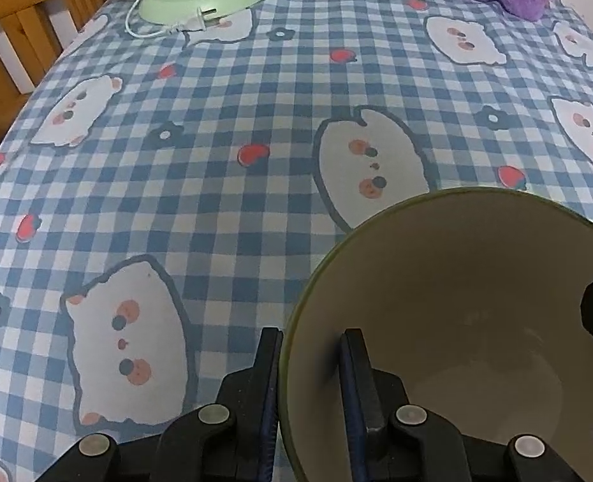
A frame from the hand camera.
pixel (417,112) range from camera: 28.4 centimetres.
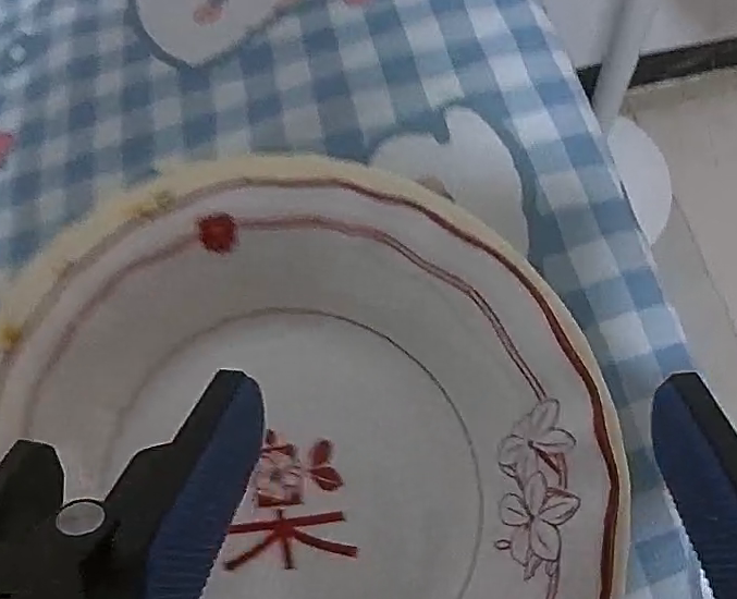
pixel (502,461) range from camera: 16.6 centimetres.
